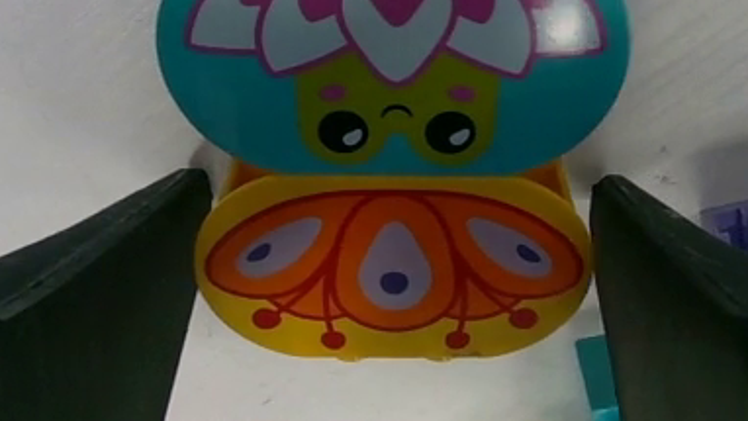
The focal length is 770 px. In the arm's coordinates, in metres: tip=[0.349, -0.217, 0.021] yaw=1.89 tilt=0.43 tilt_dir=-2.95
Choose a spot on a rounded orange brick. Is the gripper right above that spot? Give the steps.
Rounded orange brick: at (394, 284)
Where the gripper would land: (394, 189)
Offset right in the image ≈ 0.000 m
Offset up in the image ≈ 0.002 m
Image right, in the arm's axes = (cos(yaw), sin(yaw)) = (cos(1.89), sin(1.89)) = (-0.314, 0.949)
Image up, in the arm's axes = (-sin(yaw), cos(yaw)) = (-0.949, -0.314)
Move = offset right × image right + offset up × image up = 0.000 × (-0.314, 0.949) + 0.002 × (-0.949, -0.314) = (-0.002, -0.001) m
Target = tip + move = (0.349, -0.217) + (-0.002, -0.001) = (0.347, -0.218) m
Distance to move = √((-0.002)² + (-0.001)²) = 0.002 m
Lined up (within 0.02 m)? 0.002 < 0.02, so yes
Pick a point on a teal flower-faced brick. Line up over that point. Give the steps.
Teal flower-faced brick: at (394, 40)
Where the gripper would land: (394, 189)
Offset right in the image ≈ 0.000 m
Offset up in the image ≈ 0.045 m
Image right, in the arm's axes = (cos(yaw), sin(yaw)) = (cos(1.89), sin(1.89)) = (-0.314, 0.949)
Image up, in the arm's axes = (-sin(yaw), cos(yaw)) = (-0.949, -0.314)
Move = offset right × image right + offset up × image up = 0.000 × (-0.314, 0.949) + 0.045 × (-0.949, -0.314) = (-0.043, -0.014) m
Target = tip + move = (0.349, -0.217) + (-0.043, -0.014) = (0.306, -0.231) m
Distance to move = √((-0.043)² + (-0.014)²) = 0.045 m
Lined up before the move (within 0.02 m)? 0.045 ≥ 0.02, so no
